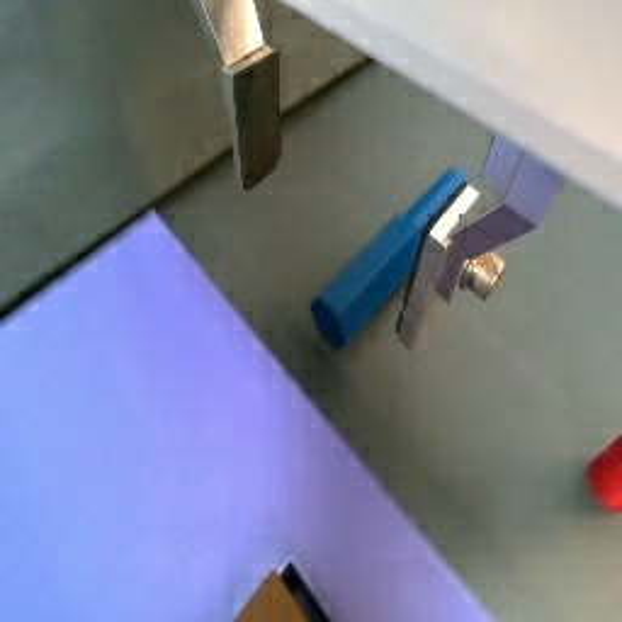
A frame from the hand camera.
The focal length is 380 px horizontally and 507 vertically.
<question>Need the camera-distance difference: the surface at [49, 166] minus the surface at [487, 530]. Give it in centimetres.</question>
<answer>5.6</answer>
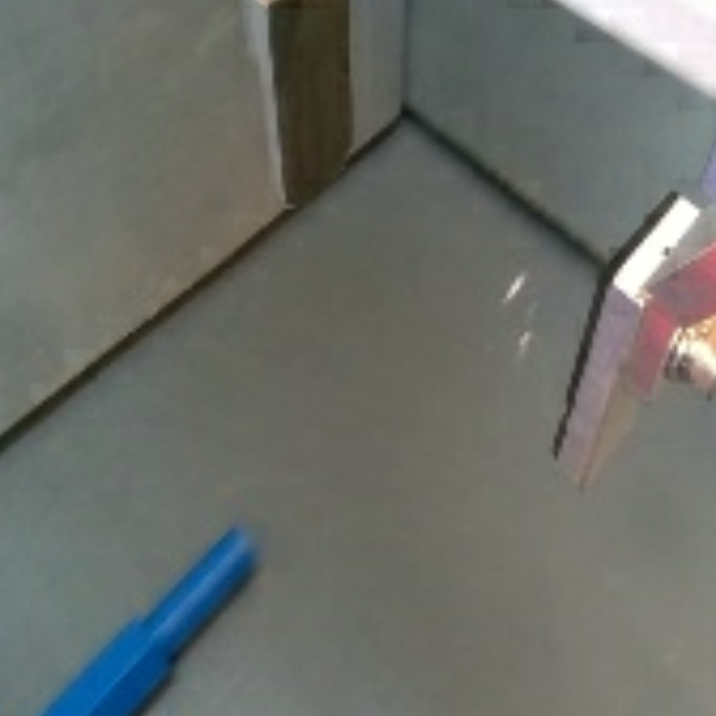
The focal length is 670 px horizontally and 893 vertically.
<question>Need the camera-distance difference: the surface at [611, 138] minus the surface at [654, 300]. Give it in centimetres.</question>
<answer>24.4</answer>
